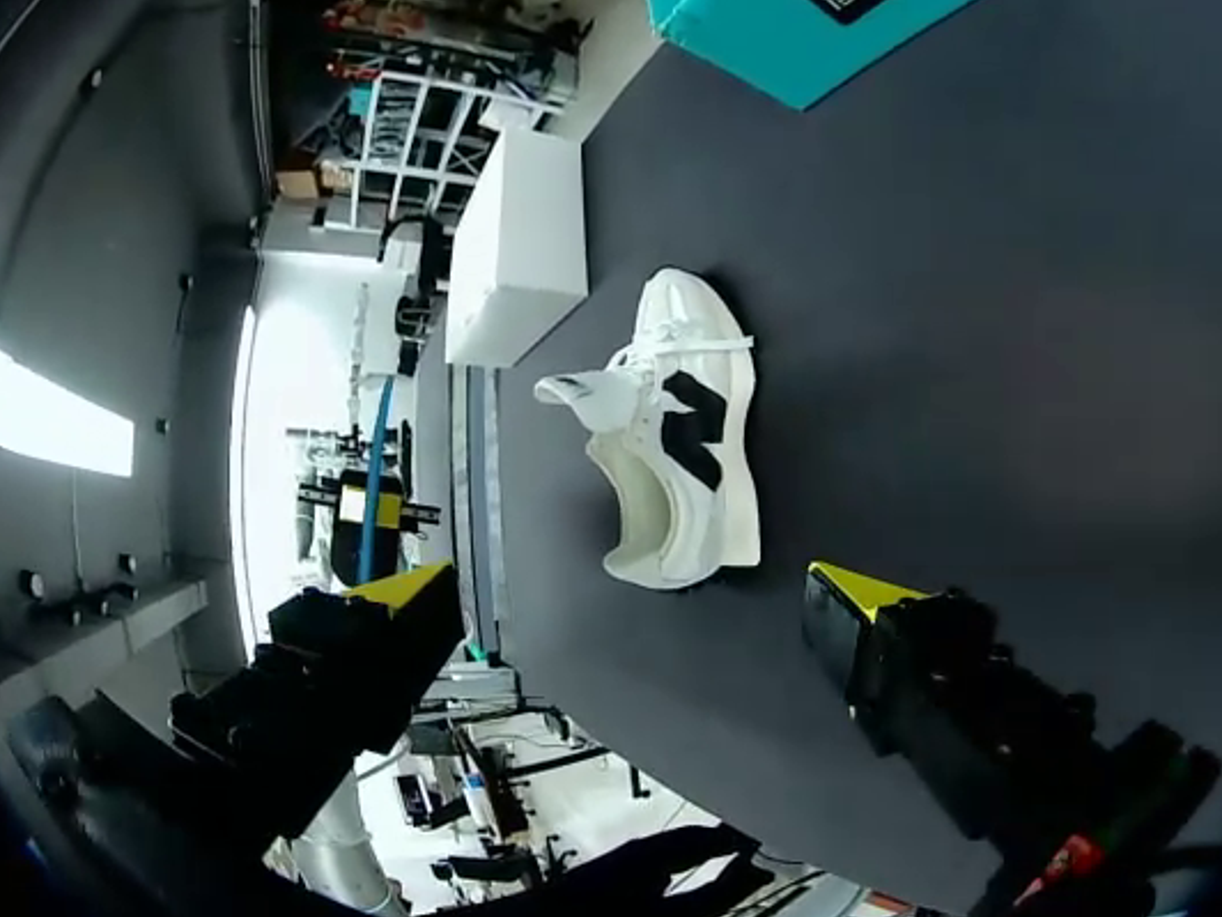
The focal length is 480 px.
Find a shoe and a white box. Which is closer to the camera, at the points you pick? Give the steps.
Shoe: pixel (662, 410), depth ≈ 38.0 cm
White box: pixel (520, 276), depth ≈ 63.7 cm
Comparison: 38.0 < 63.7
Closer: shoe
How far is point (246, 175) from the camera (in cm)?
322.7
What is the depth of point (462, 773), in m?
1.682
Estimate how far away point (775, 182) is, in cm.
38.8
